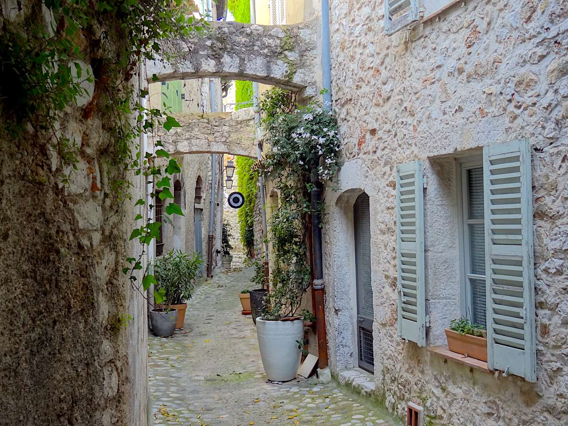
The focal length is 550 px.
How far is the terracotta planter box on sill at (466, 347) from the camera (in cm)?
354.3
